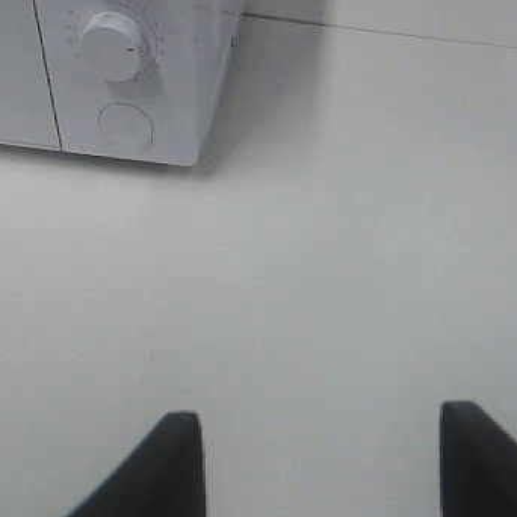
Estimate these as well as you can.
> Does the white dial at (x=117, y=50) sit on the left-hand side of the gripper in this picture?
yes
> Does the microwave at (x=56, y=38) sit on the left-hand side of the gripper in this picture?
yes
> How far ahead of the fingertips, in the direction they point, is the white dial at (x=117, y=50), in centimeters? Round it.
35
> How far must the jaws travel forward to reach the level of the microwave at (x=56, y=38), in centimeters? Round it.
37
